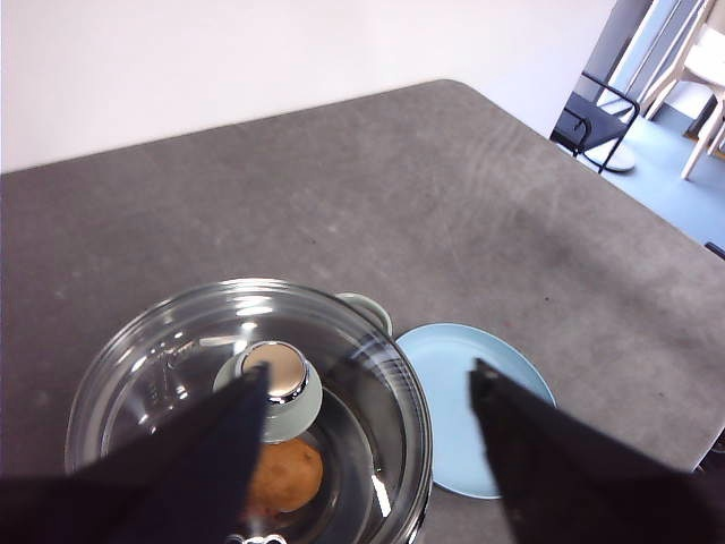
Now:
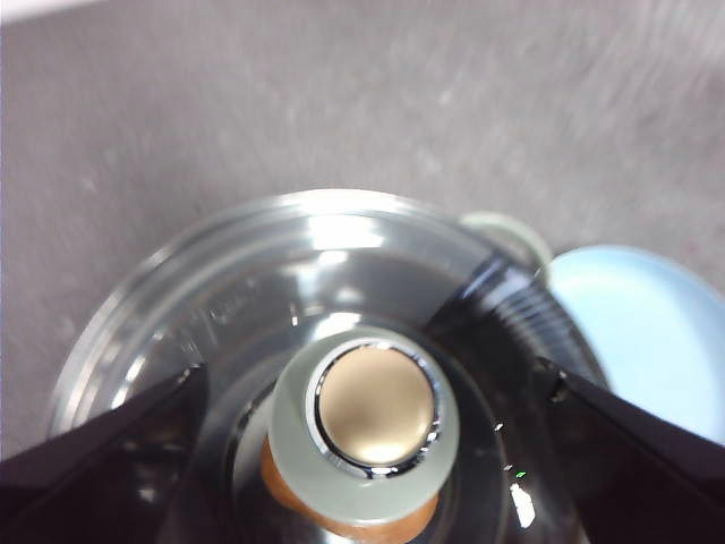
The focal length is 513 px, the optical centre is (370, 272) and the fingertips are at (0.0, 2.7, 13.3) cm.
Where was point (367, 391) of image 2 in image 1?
[268, 364]
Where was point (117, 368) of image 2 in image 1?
[112, 388]
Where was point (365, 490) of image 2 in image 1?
[273, 419]
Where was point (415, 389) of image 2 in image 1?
[294, 363]
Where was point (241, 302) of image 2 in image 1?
[188, 353]
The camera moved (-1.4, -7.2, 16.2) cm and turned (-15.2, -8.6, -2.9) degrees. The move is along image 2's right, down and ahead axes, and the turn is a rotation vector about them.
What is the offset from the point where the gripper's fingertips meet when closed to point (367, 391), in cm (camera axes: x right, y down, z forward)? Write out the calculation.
In image 1: (268, 364)
Lens distortion: small
Corrected for the turn = (268, 364) rotated by (15.2, 8.6, 2.9) degrees = (346, 223)
Shift in y = 223 − 391 = -168 px
Pixels from centre = 223 − 272 = -49 px
Depth = (focal length × move down − pixels from centre × move ahead) ÷ shift = (513 × (-7.2) − (-49) × 16.2) ÷ (-168) = (-3693.6 − (-793.8)) ÷ (-168) = -2899.8 ÷ (-168) = 17.3 cm
Right of the camera = (x − centre x) × depth ÷ focal length = (367 − 370) × 17.3 ÷ 513 = -0.1 cm
Down from the camera = (y − centre y) × depth ÷ focal length = (391 − 272) × 17.3 ÷ 513 = 4.0 cm
From the fingertips = (right, down, depth) − fingertips = (-0.1, 4.0, 17.3) − (0.0, 2.7, 13.3) = (-0.1, 1.3, 4.0) cm
Is that point where the fingertips would close? no
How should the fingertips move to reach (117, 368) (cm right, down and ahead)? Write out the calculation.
In image 1: (112, 388)
Lens distortion: small
Corrected for the turn = (112, 388) rotated by (15.2, 8.6, 2.9) degrees = (205, 237)
Shift in y = 237 − 368 = -131 px
Pixels from centre = 237 − 272 = -35 px
Depth = (focal length × move down − pixels from centre × move ahead) ÷ shift = (513 × (-7.2) − (-35) × 16.2) ÷ (-131) = (-3693.6 − (-567)) ÷ (-131) = -3126.6 ÷ (-131) = 23.9 cm
Right of the camera = (x − centre x) × depth ÷ focal length = (117 − 370) × 23.9 ÷ 513 = -11.8 cm
Down from the camera = (y − centre y) × depth ÷ focal length = (368 − 272) × 23.9 ÷ 513 = 4.5 cm
From the fingertips = (right, down, depth) − fingertips = (-11.8, 4.5, 23.9) − (0.0, 2.7, 13.3) = (-11.8, 1.8, 10.6) cm
Is that point where the fingertips would close? no
